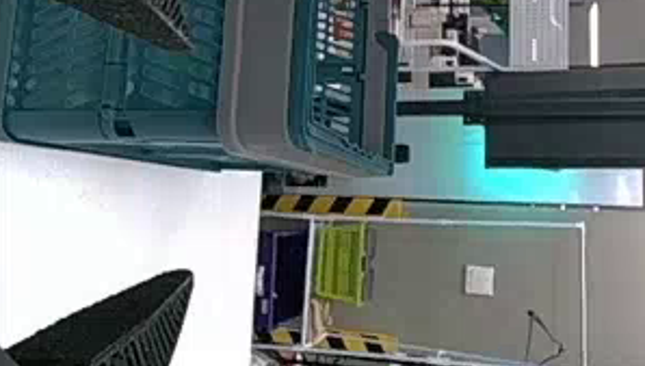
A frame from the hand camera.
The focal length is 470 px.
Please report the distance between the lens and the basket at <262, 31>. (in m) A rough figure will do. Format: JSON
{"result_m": 0.3}

